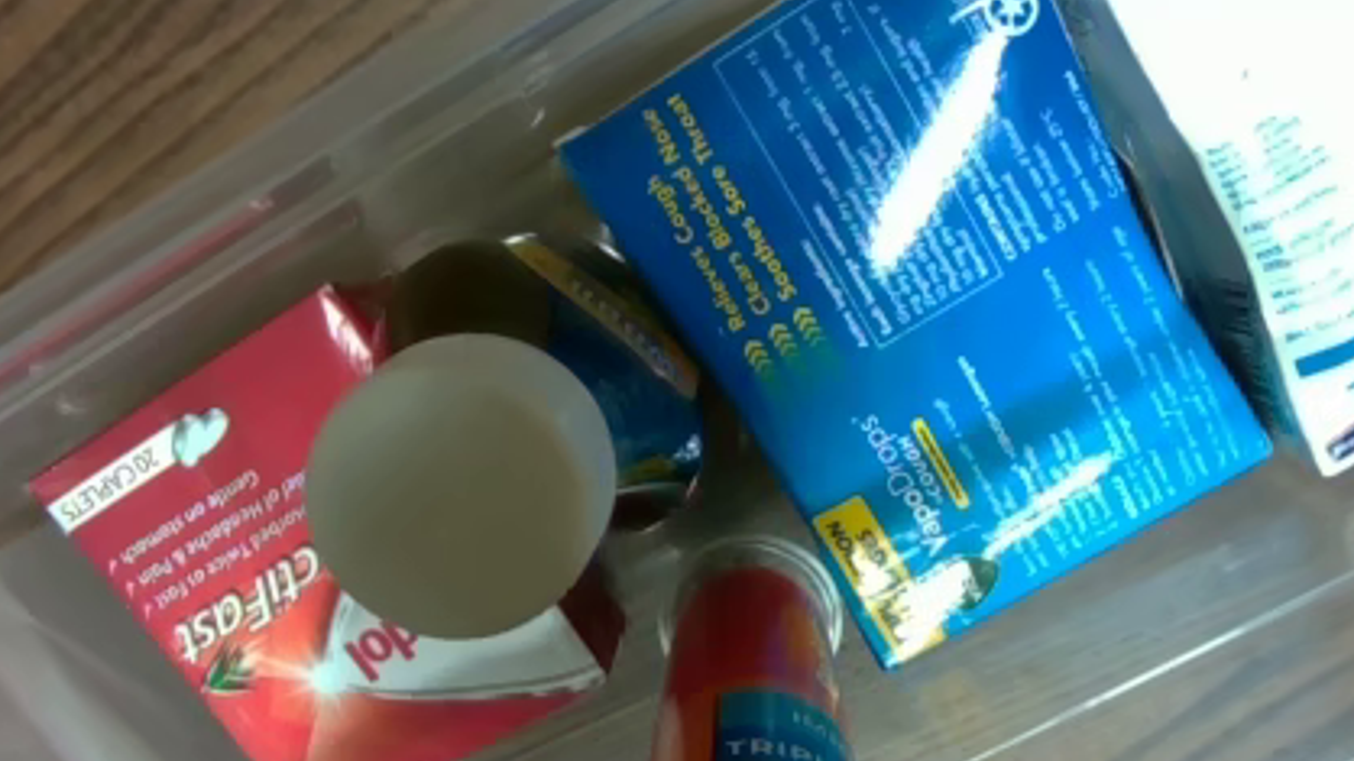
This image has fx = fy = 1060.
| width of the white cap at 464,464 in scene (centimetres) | 3.2 |
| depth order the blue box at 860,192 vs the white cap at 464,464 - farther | blue box |
